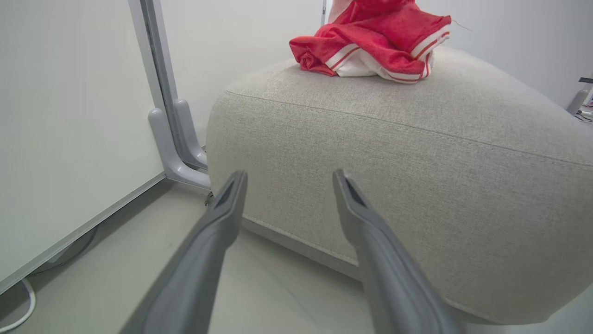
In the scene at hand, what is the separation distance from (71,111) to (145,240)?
11.89 inches

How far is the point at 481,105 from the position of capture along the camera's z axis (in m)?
0.260

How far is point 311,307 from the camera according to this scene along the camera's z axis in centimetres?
40.4

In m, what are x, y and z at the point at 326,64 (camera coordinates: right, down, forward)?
(0.044, -0.139, 0.333)

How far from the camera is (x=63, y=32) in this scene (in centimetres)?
33.8

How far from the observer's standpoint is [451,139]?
0.779 ft

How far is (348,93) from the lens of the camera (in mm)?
297

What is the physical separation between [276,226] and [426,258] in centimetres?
22.5

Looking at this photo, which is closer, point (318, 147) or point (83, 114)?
point (318, 147)

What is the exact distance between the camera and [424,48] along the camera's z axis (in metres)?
0.271

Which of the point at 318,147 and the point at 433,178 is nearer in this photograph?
the point at 433,178

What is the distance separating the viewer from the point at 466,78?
32.9 centimetres

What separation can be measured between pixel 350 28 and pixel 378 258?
1.094ft

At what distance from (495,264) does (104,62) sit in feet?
2.196

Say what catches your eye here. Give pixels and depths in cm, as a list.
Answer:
- seat (393, 152): 25.5 cm
- striped red garment (370, 46): 28.9 cm

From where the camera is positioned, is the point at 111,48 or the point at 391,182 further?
the point at 111,48

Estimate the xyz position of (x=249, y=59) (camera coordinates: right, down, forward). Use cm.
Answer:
(-17.3, -36.3, 82.1)

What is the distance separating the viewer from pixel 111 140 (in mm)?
453
